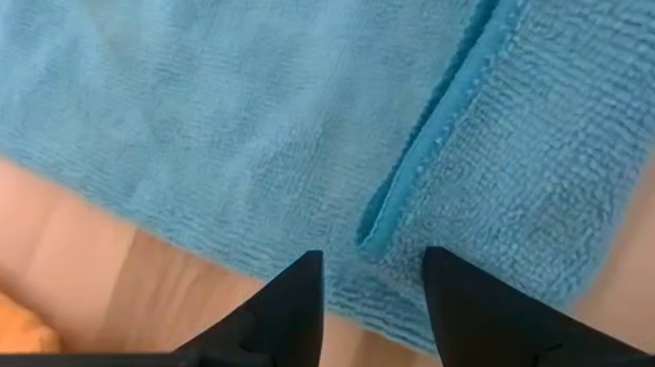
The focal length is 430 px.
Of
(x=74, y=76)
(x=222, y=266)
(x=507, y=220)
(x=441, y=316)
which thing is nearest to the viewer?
(x=441, y=316)

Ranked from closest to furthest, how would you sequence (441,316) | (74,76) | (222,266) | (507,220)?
(441,316)
(507,220)
(222,266)
(74,76)

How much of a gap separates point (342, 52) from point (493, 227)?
0.233ft

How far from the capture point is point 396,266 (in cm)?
12.0

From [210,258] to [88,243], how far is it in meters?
0.058

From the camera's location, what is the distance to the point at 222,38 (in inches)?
6.01

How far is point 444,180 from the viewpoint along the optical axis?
0.389 ft

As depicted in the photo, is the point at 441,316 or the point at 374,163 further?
the point at 374,163

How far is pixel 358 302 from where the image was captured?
0.122 meters

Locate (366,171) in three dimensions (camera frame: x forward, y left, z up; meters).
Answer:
(0.130, -0.012, 0.004)

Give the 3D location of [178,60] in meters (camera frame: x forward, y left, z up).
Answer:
(0.159, 0.054, 0.045)

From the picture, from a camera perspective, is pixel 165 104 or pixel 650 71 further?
pixel 165 104

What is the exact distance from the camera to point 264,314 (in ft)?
0.231

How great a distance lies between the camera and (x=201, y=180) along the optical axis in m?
0.147

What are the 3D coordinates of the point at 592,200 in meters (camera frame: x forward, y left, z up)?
(0.108, -0.067, -0.004)

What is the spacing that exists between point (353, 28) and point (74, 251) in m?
0.133

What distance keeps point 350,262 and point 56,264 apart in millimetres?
121

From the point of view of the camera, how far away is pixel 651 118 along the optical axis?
106mm

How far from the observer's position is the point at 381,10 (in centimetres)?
13.6

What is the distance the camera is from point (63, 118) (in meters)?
0.176

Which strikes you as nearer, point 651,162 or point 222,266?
point 651,162

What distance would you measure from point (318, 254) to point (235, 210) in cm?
4.7

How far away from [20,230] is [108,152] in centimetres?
5.7
